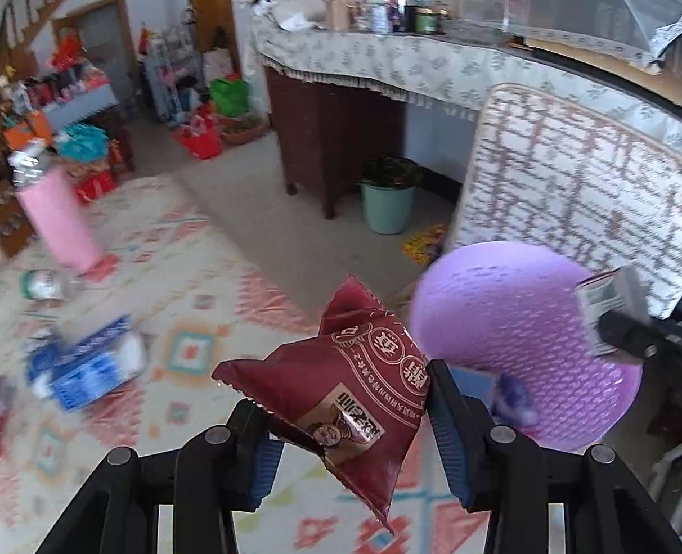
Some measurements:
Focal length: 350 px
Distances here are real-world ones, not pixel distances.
point 192,55 ↔ point 502,552 distance	412 cm
distance from camera to point 192,55	292 cm
estimated depth of point 414,517	17 cm
